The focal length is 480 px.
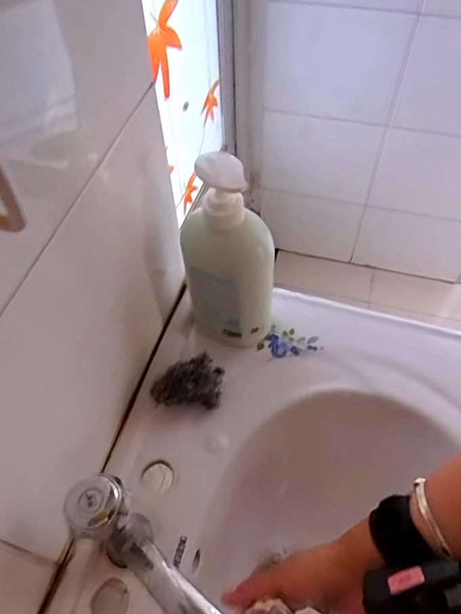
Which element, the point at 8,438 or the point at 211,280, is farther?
the point at 211,280

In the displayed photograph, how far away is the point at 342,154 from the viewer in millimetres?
1237

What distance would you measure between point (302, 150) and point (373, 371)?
87.4 centimetres

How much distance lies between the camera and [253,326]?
50.8 cm

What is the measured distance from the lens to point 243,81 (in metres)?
1.146

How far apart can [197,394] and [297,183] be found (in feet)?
3.241

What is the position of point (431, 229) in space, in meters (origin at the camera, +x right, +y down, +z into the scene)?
(0.555, -0.215, 1.334)

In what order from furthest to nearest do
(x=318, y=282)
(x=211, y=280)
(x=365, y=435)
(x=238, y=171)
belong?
(x=318, y=282) > (x=365, y=435) > (x=211, y=280) > (x=238, y=171)

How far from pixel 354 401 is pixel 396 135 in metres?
0.861

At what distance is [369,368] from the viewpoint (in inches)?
20.50

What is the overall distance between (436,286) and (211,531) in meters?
1.212

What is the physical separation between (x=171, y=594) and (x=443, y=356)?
14.42 inches

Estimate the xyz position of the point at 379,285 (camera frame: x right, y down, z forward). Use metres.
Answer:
(0.475, -0.068, 1.540)

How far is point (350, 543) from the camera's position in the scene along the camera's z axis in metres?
0.382

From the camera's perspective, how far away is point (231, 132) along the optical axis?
1197mm

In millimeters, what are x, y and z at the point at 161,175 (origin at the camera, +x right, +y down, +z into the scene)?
(-63, -121, 445)

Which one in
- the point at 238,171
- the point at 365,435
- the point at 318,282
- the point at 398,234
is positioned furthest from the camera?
the point at 318,282

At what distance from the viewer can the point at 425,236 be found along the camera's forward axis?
4.473 feet

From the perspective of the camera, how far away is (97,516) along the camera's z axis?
12.17 inches

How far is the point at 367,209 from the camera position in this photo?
1.352 m

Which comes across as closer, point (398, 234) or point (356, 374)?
point (356, 374)

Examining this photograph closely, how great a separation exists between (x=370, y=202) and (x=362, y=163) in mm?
131

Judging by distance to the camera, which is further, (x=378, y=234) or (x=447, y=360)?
(x=378, y=234)
